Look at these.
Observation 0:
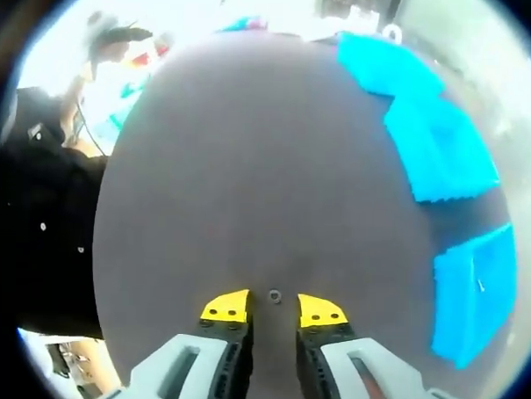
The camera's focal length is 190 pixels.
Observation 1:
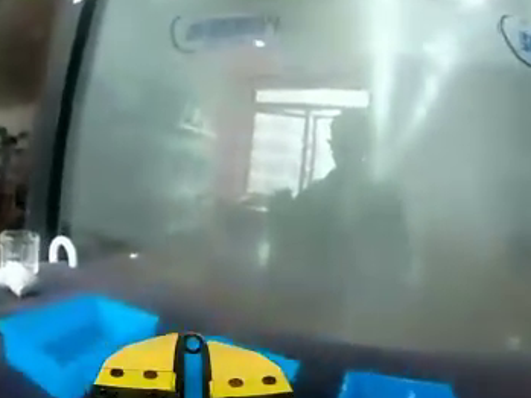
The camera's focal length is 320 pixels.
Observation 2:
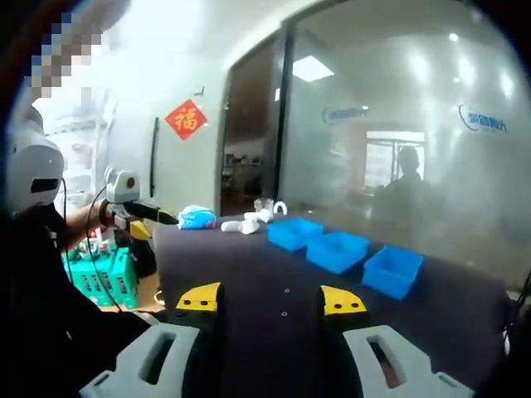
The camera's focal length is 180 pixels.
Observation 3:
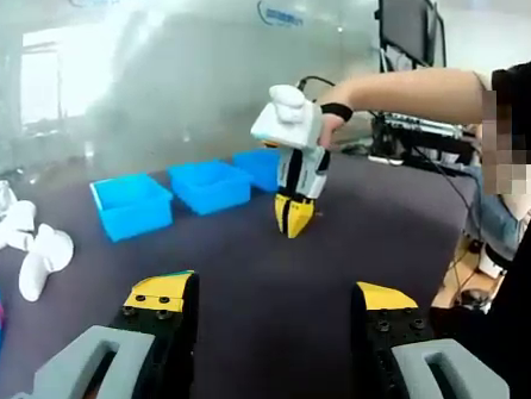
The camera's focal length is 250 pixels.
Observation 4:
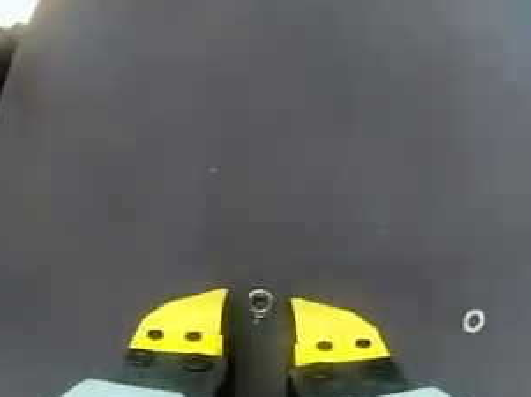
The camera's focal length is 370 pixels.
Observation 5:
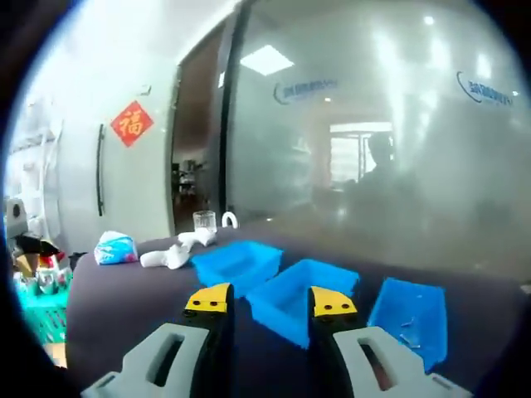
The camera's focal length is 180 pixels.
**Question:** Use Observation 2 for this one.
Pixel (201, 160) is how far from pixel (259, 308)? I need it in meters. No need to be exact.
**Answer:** 1.67 m

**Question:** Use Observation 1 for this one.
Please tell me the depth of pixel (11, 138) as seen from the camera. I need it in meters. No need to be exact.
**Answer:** 0.91 m

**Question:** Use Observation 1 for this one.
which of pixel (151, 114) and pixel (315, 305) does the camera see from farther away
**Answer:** Pixel (151, 114)

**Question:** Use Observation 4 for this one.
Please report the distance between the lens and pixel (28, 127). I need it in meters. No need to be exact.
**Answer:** 0.14 m

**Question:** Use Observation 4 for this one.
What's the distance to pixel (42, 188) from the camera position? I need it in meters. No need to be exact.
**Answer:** 0.14 m

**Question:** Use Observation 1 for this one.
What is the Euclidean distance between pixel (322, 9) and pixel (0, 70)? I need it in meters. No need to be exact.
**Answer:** 1.26 m

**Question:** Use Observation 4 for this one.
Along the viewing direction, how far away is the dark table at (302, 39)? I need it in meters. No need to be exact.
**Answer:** 0.14 m

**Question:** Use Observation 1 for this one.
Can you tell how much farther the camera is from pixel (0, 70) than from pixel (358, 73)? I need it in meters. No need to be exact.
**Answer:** 0.43 m

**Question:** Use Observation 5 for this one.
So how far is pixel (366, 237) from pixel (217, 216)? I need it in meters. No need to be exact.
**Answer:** 0.64 m

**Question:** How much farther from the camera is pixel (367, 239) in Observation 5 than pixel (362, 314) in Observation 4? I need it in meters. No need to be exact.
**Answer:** 0.32 m

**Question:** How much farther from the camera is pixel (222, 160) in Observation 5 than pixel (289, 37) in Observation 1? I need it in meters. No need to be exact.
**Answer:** 0.25 m

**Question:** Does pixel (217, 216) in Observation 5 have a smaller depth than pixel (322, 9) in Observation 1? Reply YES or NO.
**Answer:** NO

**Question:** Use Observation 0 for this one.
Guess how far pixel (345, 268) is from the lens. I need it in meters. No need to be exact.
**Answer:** 0.12 m

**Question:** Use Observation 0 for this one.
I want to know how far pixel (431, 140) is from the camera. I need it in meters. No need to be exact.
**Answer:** 0.10 m

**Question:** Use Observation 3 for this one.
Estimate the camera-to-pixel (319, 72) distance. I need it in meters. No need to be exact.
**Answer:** 1.00 m

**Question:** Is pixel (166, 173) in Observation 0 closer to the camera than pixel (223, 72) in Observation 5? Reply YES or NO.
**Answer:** YES

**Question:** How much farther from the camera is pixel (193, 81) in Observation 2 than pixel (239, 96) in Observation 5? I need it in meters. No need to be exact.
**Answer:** 0.68 m

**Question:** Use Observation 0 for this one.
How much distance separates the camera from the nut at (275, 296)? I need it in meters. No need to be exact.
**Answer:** 0.12 m

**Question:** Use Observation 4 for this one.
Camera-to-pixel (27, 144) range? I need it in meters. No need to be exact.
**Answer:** 0.14 m

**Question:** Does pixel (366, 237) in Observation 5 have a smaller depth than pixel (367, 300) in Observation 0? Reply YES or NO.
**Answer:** NO

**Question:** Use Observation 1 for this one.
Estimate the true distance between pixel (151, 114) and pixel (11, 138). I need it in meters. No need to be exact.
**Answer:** 0.77 m

